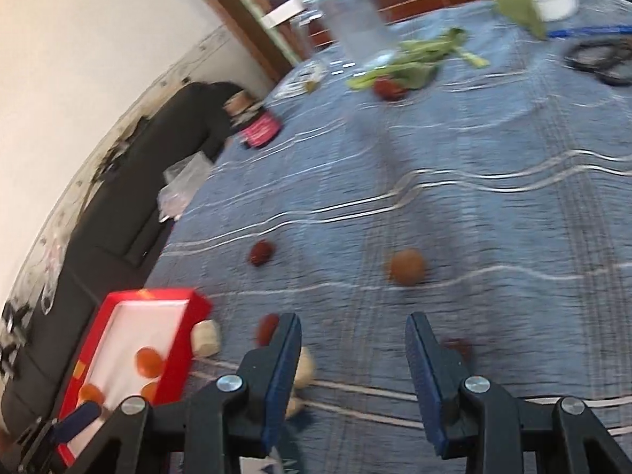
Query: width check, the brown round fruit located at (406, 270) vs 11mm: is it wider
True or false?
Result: true
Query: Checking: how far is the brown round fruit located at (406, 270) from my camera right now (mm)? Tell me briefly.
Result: About 198mm.
